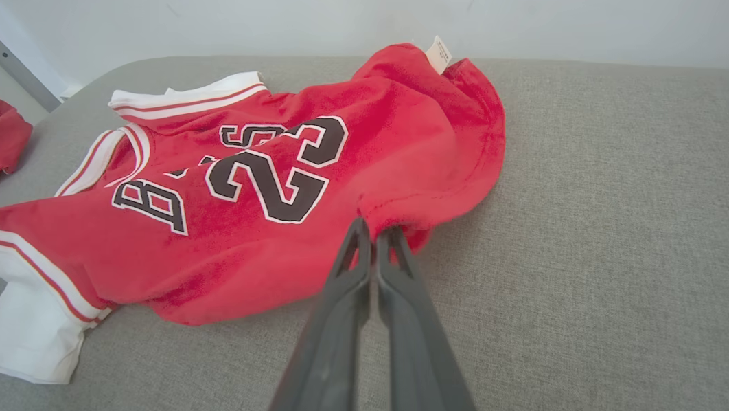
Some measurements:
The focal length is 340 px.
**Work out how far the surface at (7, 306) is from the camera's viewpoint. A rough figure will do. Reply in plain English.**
The depth at the surface at (7, 306) is 24 cm.

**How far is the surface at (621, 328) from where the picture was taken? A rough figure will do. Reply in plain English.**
The range from the camera to the surface at (621, 328) is 16 cm.

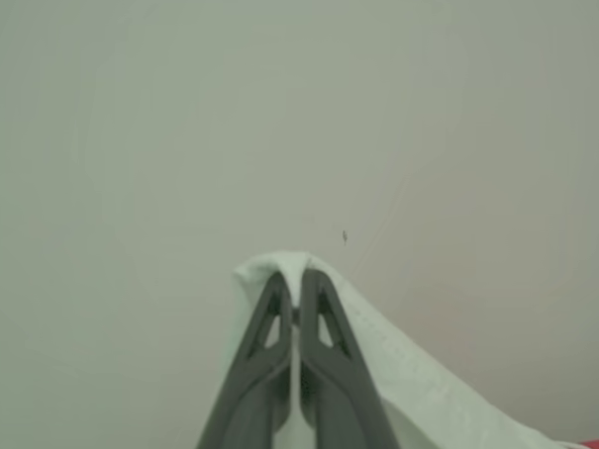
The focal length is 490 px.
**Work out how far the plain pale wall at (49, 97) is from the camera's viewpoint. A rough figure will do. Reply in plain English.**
The depth at the plain pale wall at (49, 97) is 31 cm.

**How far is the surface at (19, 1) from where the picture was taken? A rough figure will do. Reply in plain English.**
The range from the camera to the surface at (19, 1) is 30 cm.

